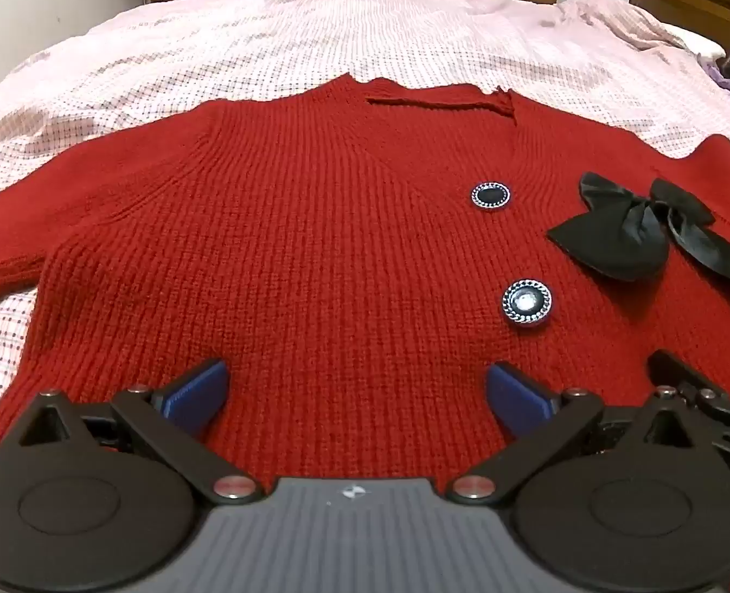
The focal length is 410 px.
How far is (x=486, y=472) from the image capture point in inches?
2.61

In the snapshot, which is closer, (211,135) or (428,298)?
(428,298)

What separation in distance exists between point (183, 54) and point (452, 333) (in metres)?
0.55

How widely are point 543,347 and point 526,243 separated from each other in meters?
0.07

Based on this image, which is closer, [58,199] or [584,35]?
[58,199]

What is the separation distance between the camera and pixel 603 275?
18.2cm

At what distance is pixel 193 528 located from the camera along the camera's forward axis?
0.164 feet

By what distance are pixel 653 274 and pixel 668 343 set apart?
4.3 centimetres

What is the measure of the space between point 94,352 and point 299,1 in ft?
3.04

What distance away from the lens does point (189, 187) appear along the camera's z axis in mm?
211

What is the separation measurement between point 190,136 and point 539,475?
0.932 ft

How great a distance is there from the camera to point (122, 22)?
75.3cm

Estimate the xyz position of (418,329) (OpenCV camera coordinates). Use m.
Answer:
(0.021, 0.013, 0.156)

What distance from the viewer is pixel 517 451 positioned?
0.07 m

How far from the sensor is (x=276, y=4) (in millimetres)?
719

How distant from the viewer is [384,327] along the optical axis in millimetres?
156

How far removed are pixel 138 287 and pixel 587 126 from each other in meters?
0.37

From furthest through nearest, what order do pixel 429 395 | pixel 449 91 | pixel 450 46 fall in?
pixel 450 46
pixel 449 91
pixel 429 395

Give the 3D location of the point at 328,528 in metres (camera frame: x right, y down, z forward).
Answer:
(-0.005, 0.035, 0.053)

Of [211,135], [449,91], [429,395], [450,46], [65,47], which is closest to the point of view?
[429,395]

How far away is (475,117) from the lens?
0.30 meters

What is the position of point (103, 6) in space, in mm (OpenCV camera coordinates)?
(-2008, -2193, 1983)

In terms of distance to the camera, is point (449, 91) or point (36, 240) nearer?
point (36, 240)
